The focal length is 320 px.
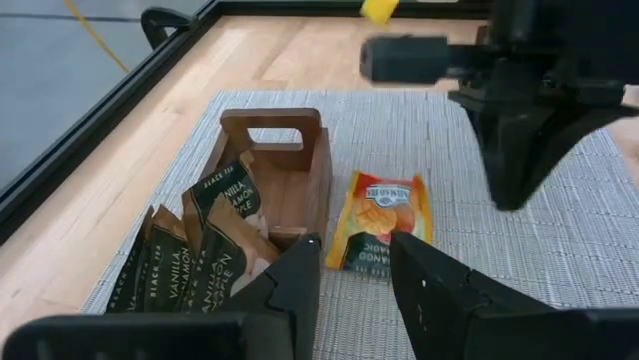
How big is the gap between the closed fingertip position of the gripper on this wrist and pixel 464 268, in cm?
4.1

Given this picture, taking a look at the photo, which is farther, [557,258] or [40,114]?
[40,114]

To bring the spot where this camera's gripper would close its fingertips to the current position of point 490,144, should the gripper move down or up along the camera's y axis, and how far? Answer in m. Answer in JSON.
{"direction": "up", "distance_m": 0.040}

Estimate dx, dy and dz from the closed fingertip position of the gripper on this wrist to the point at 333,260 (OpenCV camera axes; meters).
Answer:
(-0.003, 0.029, 0.094)

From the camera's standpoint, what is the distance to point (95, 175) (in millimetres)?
283

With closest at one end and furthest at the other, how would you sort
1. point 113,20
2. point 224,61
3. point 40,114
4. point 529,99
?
point 529,99 < point 224,61 < point 40,114 < point 113,20

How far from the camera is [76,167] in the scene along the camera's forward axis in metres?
0.292

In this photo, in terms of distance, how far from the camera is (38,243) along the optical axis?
24.2 cm

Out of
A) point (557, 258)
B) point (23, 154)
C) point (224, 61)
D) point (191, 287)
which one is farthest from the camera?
point (23, 154)

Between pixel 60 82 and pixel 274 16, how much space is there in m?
2.289

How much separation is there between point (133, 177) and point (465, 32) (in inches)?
15.16

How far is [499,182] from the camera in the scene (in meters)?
0.180

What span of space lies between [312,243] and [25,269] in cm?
25.2

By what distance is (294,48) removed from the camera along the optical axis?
391 mm

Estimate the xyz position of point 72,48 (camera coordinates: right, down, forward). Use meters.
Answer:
(-1.823, -0.982, 2.336)

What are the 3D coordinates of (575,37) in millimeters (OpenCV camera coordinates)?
(106, -61, 134)

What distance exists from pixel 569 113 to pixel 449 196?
0.094m

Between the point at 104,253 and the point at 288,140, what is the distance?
163 millimetres

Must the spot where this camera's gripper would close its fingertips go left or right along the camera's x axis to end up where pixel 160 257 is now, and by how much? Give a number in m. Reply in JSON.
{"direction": "left", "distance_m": 0.080}

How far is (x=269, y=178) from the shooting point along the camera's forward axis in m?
0.252

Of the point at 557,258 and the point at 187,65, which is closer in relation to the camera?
the point at 557,258

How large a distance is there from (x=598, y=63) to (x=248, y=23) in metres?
0.417

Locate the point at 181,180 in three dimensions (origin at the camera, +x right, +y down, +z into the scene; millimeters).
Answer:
(-117, -2, 268)

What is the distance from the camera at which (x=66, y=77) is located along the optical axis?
2.068 m

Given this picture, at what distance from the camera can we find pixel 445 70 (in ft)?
0.468

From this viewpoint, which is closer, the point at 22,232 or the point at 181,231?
the point at 181,231

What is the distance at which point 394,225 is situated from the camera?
0.669 ft
